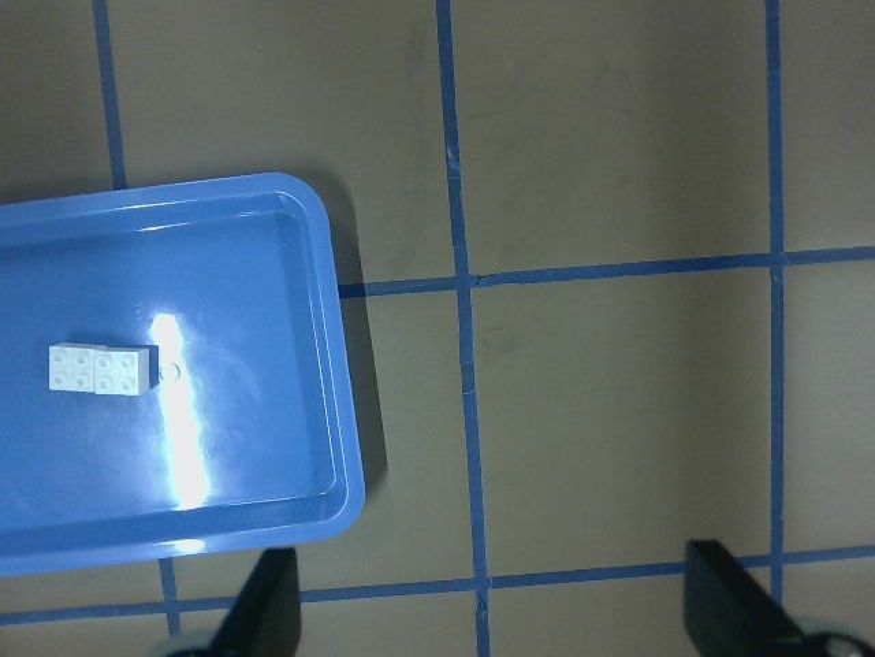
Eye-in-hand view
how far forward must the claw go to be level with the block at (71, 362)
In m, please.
It's 0.303 meters.
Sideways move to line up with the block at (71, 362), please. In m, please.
Probably 0.281 meters to the left.
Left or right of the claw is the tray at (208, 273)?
Left!
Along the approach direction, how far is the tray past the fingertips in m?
Approx. 0.322 meters.
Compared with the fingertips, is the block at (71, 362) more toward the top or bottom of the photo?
The block at (71, 362) is closer to the top edge than the fingertips.
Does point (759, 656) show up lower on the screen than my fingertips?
Yes.
